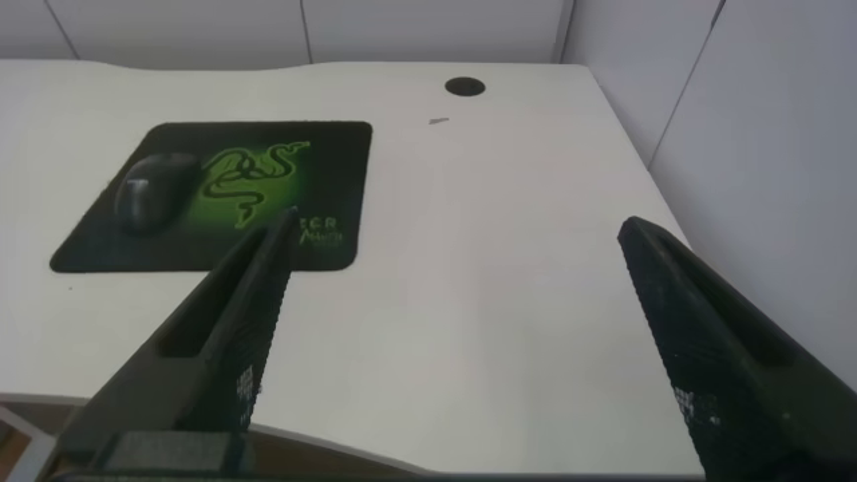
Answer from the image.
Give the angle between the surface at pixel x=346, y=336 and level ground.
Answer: Around 0°.
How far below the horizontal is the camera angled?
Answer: Around 46°.
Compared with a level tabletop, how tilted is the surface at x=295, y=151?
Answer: Around 0°.
